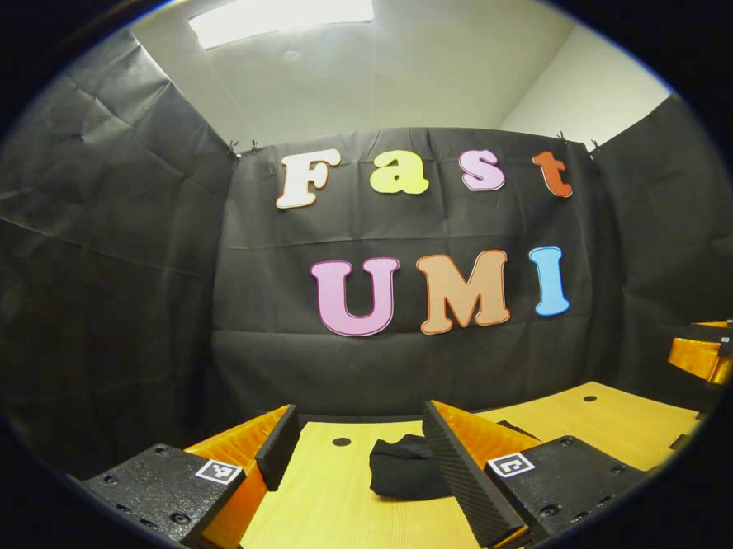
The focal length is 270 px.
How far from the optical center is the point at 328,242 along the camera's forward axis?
926 millimetres

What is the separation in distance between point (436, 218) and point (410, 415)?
31.41 inches

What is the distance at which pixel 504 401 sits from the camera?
0.730 metres

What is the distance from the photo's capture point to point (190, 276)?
75.1 centimetres

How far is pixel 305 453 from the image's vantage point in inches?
19.10

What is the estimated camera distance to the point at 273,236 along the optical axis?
958 millimetres

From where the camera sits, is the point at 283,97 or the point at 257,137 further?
the point at 257,137

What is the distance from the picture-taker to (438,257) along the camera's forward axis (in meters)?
0.857

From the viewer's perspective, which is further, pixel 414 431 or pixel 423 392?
pixel 423 392

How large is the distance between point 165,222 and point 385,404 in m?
0.976

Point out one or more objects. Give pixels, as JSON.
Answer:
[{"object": "garment", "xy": [405, 478]}]

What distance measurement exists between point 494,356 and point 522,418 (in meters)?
0.271

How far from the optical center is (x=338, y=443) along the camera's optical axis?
0.546 meters

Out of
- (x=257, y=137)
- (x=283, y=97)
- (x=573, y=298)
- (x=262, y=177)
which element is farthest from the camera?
(x=257, y=137)

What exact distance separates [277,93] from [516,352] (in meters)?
2.557

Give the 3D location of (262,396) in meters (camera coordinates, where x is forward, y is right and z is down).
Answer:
(0.786, -0.366, 0.493)

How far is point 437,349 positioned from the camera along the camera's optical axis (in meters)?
0.800

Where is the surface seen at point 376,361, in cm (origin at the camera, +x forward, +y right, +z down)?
(80.2, 3.5, 31.9)
